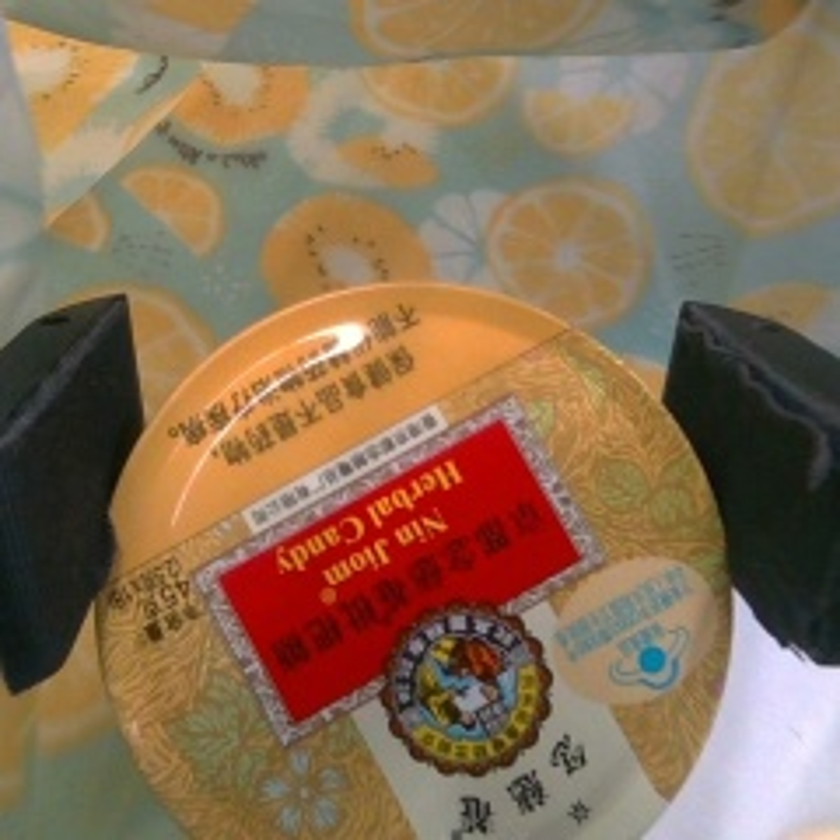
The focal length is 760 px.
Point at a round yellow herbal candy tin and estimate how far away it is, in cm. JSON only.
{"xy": [414, 603], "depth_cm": 7.8}
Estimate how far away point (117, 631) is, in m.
0.08
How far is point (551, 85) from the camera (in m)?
0.24
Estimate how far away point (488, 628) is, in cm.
7.7
